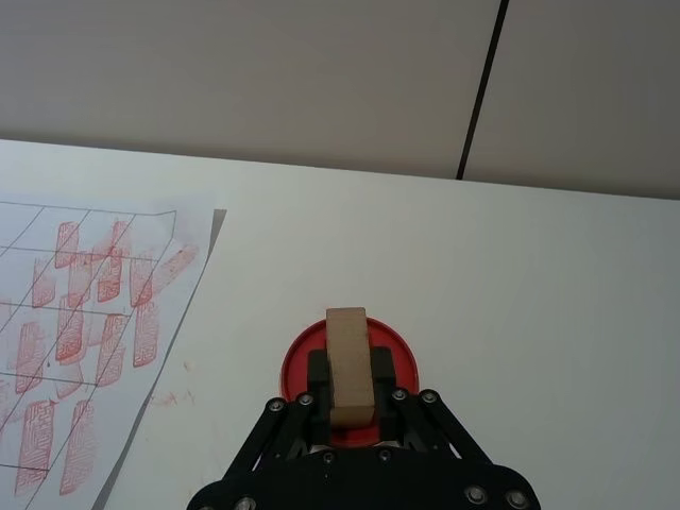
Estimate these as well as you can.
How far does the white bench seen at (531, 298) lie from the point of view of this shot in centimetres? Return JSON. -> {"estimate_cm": 24.8}
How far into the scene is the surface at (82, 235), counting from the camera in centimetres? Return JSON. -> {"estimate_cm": 26.8}
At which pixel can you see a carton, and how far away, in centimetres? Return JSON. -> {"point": null, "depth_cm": null}
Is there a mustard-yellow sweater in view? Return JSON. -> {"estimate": false}
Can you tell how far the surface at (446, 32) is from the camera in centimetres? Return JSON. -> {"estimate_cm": 25.5}
